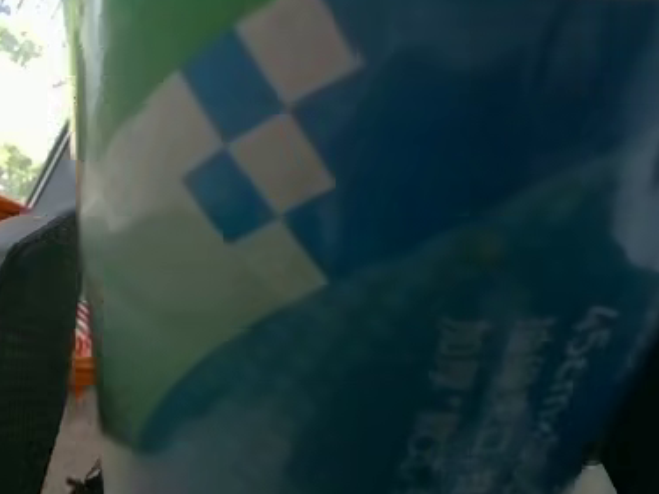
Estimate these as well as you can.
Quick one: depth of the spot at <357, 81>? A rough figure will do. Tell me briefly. The spot at <357, 81> sits about 0.05 m away.
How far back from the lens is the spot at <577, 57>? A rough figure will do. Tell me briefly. The depth is 0.05 m.
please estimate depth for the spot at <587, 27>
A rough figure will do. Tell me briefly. It's 0.05 m away.
